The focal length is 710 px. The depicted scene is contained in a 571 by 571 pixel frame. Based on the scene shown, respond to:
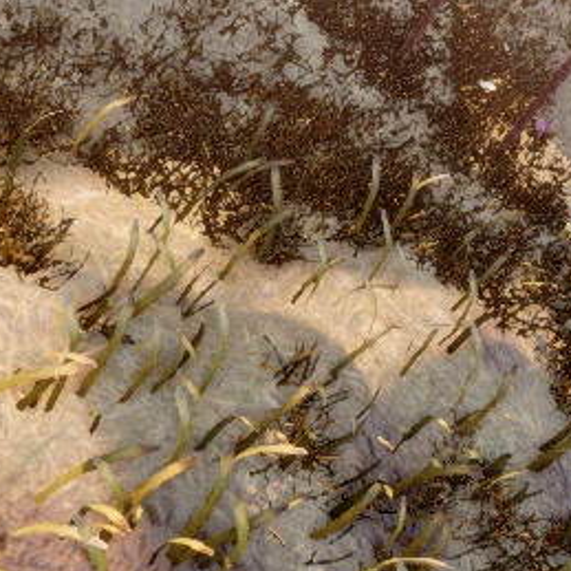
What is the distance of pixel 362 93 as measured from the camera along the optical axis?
411 inches

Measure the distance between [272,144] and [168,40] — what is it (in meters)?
1.89

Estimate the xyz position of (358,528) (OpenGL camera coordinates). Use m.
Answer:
(0.62, -2.00, -5.75)

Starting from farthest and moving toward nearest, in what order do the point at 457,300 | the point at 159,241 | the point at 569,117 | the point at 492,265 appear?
the point at 569,117, the point at 457,300, the point at 492,265, the point at 159,241

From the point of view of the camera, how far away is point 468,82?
1270 centimetres

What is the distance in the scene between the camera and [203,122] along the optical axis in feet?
28.1

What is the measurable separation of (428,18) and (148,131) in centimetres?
483

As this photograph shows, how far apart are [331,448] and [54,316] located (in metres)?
2.39

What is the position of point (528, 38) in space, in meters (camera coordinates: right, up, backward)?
(5.29, 5.33, -14.87)

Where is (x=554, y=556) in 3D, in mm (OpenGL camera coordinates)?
(2472, -2472, -6175)

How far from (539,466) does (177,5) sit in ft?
23.0

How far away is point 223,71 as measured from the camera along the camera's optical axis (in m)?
8.74

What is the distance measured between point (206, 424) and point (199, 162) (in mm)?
3541

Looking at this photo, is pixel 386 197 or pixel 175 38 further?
pixel 175 38

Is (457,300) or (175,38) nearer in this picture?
(457,300)

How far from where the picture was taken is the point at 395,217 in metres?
8.17

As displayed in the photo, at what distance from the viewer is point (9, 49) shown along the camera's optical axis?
26.3 feet

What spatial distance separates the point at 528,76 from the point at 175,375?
38.1 ft

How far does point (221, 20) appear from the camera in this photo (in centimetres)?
929

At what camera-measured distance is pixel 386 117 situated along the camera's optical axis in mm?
10573

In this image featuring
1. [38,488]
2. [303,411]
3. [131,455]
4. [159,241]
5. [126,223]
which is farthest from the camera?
[126,223]

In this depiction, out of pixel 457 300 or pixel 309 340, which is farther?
pixel 457 300

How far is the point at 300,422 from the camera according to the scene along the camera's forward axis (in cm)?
597
